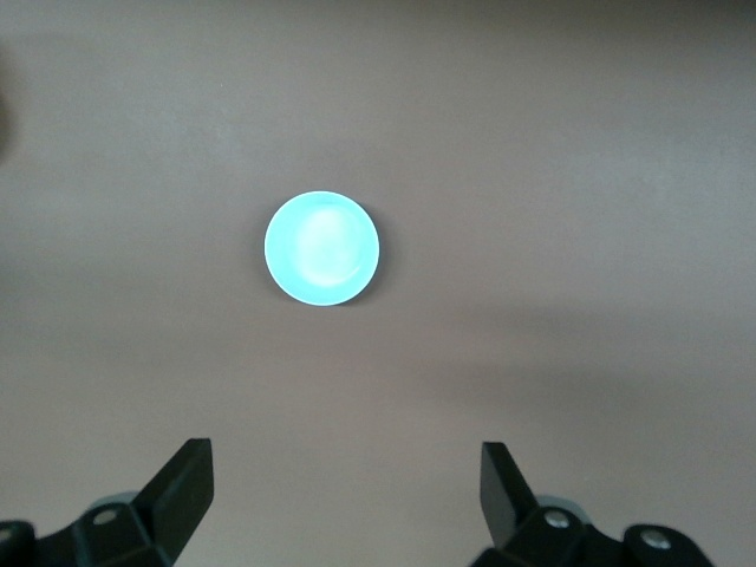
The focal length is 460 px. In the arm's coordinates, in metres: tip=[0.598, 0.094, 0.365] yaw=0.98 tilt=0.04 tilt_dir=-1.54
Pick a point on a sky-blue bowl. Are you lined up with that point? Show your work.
Sky-blue bowl: pixel (321, 248)
Where the gripper would land: (377, 293)
Gap right in the image ≈ -0.063 m
Gap up in the image ≈ 0.052 m
Image right, in the arm's axes = (cos(yaw), sin(yaw)) = (cos(0.98), sin(0.98)) = (0.557, 0.830)
Image up, in the arm's axes = (-sin(yaw), cos(yaw)) = (-0.830, 0.557)
Move = gap right × image right + gap up × image up = -0.063 × (0.557, 0.830) + 0.052 × (-0.830, 0.557) = (-0.078, -0.023) m
Target = tip + move = (0.598, 0.094) + (-0.078, -0.023) = (0.520, 0.071) m
Distance to move = √((-0.078)² + (-0.023)²) = 0.081 m
Lined up (within 0.02 m)? 0.081 ≥ 0.02, so no
